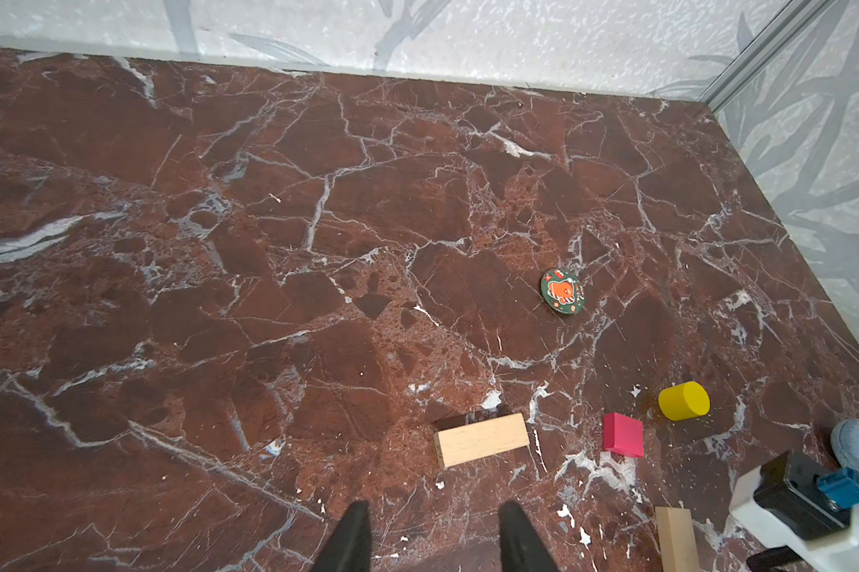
required lateral move for the round badge = right
closest to end effector among the yellow cylinder and the magenta cube = the magenta cube
end effector to the round badge axial = 28.8 cm
